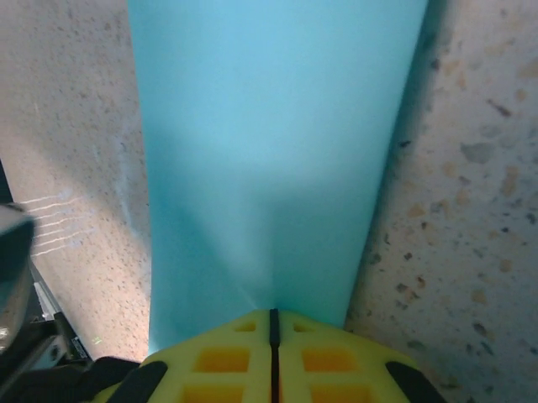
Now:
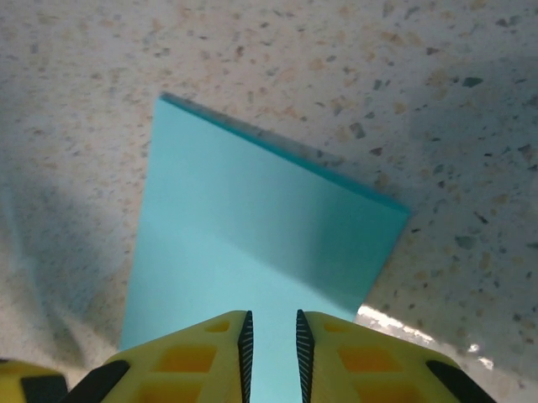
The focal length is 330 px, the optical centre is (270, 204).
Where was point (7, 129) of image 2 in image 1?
[68, 98]
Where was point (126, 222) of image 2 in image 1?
[144, 174]
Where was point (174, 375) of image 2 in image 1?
on the gripper
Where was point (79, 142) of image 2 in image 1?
[106, 98]
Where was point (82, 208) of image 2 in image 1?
[116, 164]
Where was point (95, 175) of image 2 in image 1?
[120, 130]
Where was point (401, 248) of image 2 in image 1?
[388, 173]
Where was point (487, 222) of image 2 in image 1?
[510, 115]
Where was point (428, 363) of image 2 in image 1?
on the gripper
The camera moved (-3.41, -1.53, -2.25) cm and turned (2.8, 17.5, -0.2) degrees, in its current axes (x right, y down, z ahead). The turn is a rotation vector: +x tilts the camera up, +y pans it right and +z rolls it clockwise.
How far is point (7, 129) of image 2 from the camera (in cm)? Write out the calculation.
Same point in image 1: (68, 98)
Lens distortion: small
With the camera's turn undone = (68, 98) rotated by (-2.8, -17.5, 0.2) degrees = (-103, 86)
Shift in x = -103 − 7 = -110 px
Pixels from centre = -103 − 270 = -373 px
Depth = (focal length × move right − pixels from centre × move ahead) ÷ shift = (330 × (-3.41) − (-373) × (-2.25)) ÷ (-110) = (-1125.3 − 839.25) ÷ (-110) = -1964.55 ÷ (-110) = 17.9 cm
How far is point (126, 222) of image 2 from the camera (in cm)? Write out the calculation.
Same point in image 1: (144, 174)
Lens distortion: small
With the camera's turn undone = (144, 174) rotated by (-2.8, -17.5, 0.2) degrees = (9, 185)
Shift in x = 9 − 126 = -117 px
Pixels from centre = 9 − 270 = -261 px
Depth = (focal length × move right − pixels from centre × move ahead) ÷ shift = (330 × (-3.41) − (-261) × (-2.25)) ÷ (-117) = (-1125.3 − 587.25) ÷ (-117) = -1712.55 ÷ (-117) = 14.6 cm
